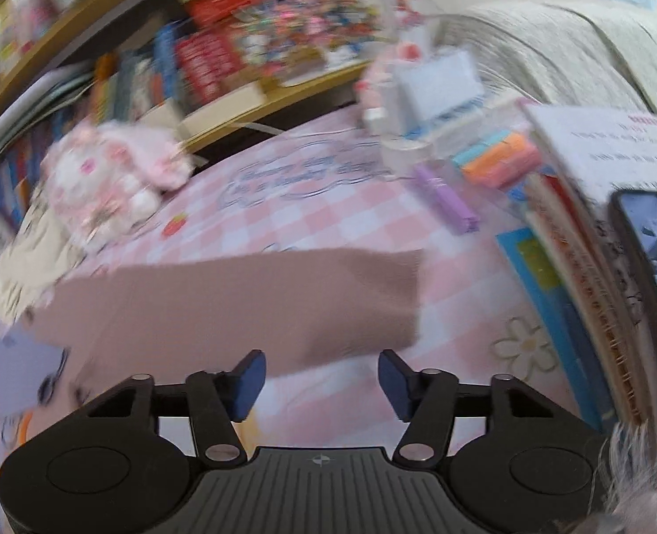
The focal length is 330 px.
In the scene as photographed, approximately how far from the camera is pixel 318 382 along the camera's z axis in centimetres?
18.1

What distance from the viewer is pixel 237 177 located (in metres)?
0.382

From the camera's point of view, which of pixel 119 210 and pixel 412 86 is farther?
pixel 119 210

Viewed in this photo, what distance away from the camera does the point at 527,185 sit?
0.581 feet

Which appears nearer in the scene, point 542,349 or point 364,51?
point 542,349

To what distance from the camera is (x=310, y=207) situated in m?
0.292

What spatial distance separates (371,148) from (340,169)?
0.042 meters

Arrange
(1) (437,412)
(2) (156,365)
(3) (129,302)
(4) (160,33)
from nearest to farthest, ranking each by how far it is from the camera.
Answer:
(1) (437,412) < (2) (156,365) < (3) (129,302) < (4) (160,33)

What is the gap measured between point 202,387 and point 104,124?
45.1 centimetres

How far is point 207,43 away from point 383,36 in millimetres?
261

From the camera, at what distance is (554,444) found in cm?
4.9

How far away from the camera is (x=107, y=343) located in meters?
0.257

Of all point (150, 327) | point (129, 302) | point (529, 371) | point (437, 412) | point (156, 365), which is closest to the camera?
point (437, 412)

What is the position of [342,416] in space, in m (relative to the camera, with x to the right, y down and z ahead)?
(0.008, 0.079, 0.164)

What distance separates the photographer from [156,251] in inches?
13.42

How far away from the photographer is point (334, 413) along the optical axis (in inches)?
6.53

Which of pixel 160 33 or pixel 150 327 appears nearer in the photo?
pixel 150 327

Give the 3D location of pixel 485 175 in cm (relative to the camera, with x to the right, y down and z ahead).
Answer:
(12.1, -7.1, 22.8)

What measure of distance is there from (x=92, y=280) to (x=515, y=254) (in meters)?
0.442

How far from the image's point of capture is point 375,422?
15.6 cm

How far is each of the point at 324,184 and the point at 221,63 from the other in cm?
29.2

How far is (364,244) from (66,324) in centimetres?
36.1

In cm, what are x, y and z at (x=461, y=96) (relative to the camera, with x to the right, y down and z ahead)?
(11.6, -14.8, 24.2)
